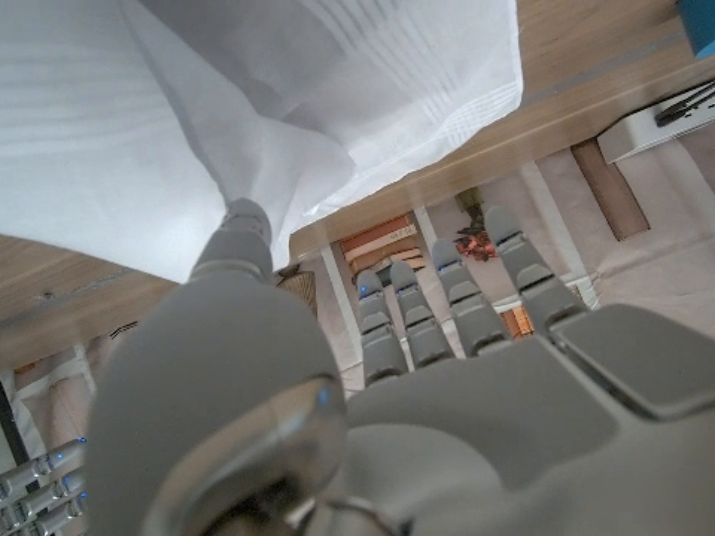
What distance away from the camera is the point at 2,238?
0.19 metres

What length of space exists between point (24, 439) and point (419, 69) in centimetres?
96.2

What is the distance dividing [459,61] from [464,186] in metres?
0.34

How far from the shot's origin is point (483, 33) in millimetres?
168

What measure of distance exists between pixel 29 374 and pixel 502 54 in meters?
0.94

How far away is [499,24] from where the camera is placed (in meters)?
0.17

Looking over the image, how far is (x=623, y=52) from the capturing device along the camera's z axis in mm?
254

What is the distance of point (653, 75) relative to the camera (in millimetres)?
328

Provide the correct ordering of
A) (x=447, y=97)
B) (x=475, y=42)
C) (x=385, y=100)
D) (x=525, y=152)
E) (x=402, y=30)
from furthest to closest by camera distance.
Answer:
(x=525, y=152), (x=447, y=97), (x=385, y=100), (x=475, y=42), (x=402, y=30)

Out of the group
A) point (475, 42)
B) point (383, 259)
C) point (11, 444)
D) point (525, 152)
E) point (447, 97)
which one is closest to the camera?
point (475, 42)

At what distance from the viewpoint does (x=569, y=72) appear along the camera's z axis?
9.90 inches

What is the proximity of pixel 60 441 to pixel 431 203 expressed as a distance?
2.716ft

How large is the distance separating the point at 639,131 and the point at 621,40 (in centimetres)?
28.7

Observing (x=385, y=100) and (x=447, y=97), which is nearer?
(x=385, y=100)

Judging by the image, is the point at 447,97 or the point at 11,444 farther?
the point at 11,444

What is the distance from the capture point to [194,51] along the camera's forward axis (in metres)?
0.12

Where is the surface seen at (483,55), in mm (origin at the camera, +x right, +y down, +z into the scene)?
(71, -110, 188)

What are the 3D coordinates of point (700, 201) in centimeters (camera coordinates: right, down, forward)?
(49.9, -8.8, 46.9)

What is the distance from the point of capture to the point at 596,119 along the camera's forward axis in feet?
1.37

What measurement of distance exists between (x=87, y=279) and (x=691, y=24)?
1.603 feet

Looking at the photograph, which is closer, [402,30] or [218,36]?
[218,36]

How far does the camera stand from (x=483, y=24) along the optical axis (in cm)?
16.1

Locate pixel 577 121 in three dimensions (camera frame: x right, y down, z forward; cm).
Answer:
(26.1, -16.0, 39.0)
